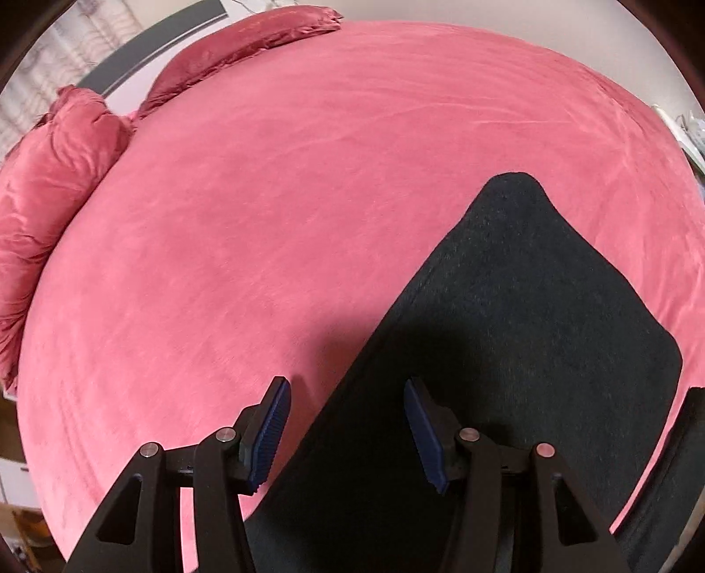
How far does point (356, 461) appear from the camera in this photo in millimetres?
110

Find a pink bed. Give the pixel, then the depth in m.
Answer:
(286,199), 0.199 m

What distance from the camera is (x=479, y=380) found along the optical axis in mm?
120

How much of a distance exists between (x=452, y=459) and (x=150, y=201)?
15.39 inches

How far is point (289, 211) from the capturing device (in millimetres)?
191

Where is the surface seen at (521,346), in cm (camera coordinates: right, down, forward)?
(9.0, 3.1, 12.2)

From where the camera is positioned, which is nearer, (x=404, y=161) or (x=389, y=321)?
(x=389, y=321)

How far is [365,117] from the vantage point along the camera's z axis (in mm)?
231

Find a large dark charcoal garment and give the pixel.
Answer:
(521, 309)

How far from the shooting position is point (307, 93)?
0.287 metres

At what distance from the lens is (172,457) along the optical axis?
5.9cm

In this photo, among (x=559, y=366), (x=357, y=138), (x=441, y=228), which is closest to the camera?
(x=559, y=366)

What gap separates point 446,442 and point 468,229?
0.125 m

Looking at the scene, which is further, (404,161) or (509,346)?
(404,161)

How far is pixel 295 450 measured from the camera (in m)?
0.121

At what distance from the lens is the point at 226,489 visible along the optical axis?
0.159 feet

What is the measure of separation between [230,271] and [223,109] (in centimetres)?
34.8

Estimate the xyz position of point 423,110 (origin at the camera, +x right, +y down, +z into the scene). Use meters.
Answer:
(0.072, -0.178, 0.224)

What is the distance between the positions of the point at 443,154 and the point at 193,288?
221mm
